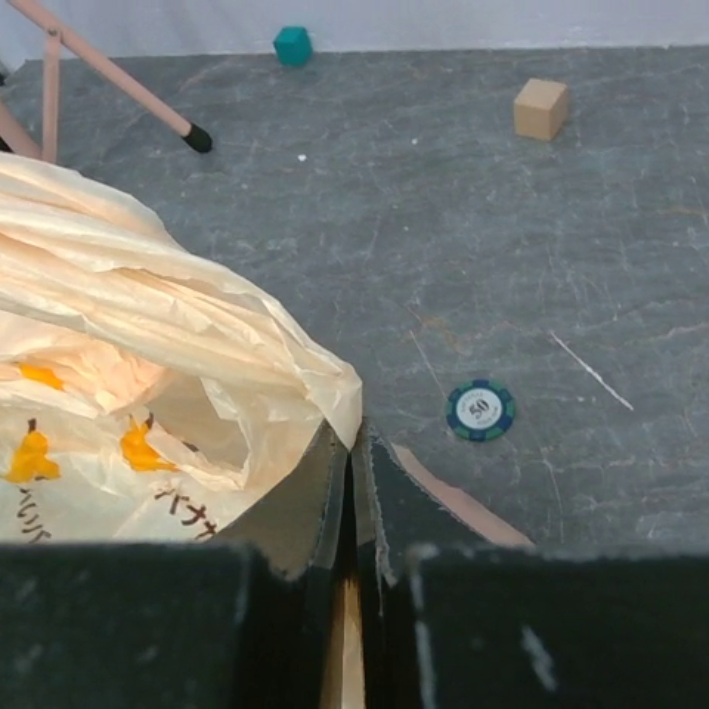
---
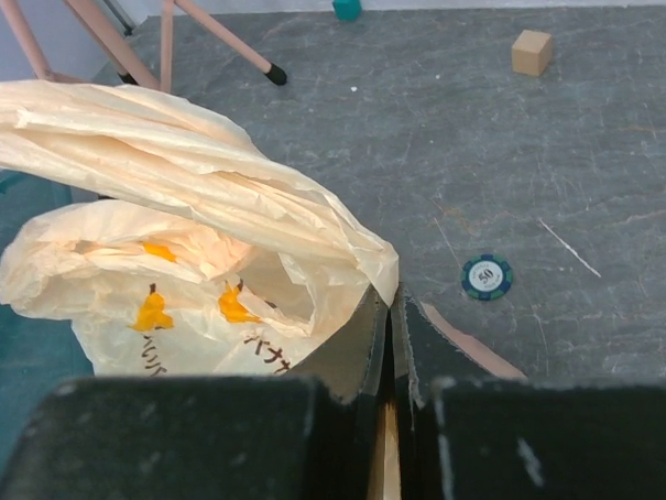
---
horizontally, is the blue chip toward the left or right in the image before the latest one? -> right
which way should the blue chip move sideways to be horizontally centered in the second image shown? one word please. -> left
